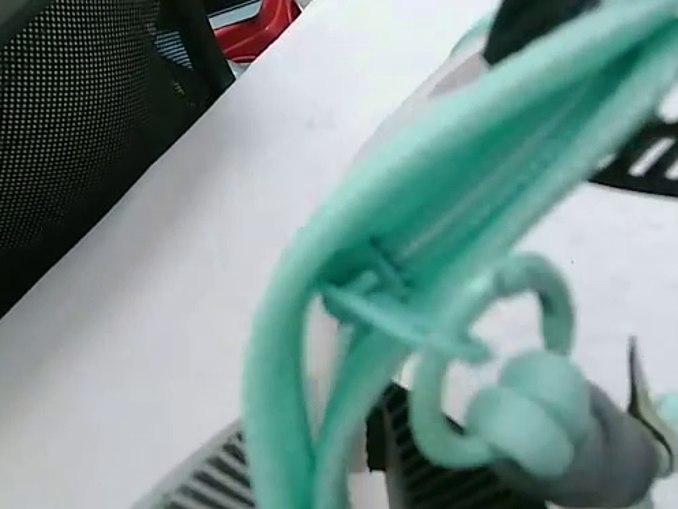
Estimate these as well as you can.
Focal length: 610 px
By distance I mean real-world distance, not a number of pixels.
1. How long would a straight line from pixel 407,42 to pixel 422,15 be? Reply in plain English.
Just about 3.3 cm.
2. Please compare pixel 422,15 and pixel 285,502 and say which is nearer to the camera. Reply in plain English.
It looks like pixel 285,502 is nearer.
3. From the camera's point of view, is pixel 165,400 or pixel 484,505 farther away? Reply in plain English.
Farther: pixel 165,400
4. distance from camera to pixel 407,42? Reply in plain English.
Around 51.4 cm.
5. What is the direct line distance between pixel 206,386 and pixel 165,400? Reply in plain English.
Roughly 3.3 cm in a straight line.
